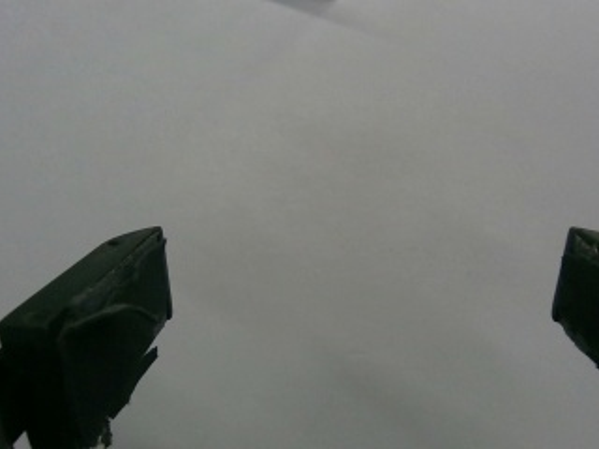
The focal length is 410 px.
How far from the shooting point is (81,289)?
0.218 feet

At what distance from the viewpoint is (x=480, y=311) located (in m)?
0.173

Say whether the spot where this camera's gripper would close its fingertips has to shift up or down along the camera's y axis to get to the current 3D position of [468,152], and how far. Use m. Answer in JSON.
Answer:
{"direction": "up", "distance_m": 0.045}

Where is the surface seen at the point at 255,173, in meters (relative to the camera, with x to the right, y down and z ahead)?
(-0.023, -0.027, 0.214)

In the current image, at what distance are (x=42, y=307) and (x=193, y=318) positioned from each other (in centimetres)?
12.2

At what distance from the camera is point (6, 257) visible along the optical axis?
201mm

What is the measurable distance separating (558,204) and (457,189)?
5.0cm

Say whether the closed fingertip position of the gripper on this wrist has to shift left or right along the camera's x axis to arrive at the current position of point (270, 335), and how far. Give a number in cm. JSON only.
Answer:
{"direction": "left", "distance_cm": 2.7}

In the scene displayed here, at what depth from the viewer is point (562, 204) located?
0.194 metres

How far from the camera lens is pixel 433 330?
6.74 inches

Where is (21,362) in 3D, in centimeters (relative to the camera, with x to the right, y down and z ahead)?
(-4.0, 2.0, 6.0)

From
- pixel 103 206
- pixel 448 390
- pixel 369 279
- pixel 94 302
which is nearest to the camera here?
pixel 94 302

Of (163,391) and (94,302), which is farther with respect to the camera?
(163,391)

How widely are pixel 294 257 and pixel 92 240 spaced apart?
9.9 cm

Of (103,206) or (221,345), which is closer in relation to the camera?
(221,345)

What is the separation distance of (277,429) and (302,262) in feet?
0.229

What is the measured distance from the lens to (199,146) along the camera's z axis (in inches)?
8.84

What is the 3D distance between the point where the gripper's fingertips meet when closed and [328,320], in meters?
0.073

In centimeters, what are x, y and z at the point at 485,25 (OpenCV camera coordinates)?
(12.2, -13.1, 25.9)

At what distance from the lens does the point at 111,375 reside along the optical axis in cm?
6.9

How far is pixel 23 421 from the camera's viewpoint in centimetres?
6.2

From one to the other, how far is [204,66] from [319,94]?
0.075 metres

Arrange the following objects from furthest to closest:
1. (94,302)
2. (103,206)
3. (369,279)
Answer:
(103,206) > (369,279) > (94,302)

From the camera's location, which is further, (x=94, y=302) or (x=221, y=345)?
(x=221, y=345)

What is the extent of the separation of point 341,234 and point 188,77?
0.460 ft

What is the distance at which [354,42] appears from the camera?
0.258m

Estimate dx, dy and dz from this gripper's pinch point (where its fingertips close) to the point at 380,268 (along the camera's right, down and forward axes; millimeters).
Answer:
(23, 14, 73)
